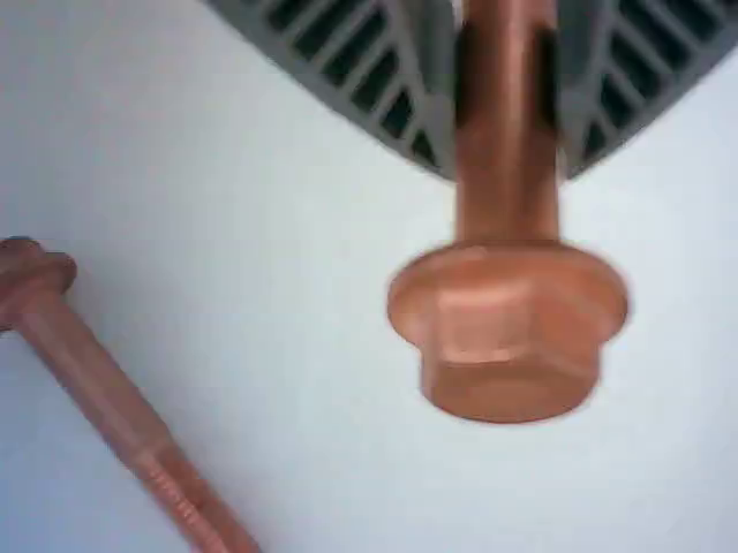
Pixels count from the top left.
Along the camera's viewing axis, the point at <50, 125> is 214 millimeters out.
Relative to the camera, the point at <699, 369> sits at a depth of 234 millimeters.
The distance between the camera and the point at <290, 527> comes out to 251 millimeters.
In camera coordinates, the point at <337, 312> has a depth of 229 millimeters.
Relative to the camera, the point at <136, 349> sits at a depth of 234 millimeters.
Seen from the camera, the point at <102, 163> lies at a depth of 218 millimeters.
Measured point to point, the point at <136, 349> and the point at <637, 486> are 240 millimeters apart.
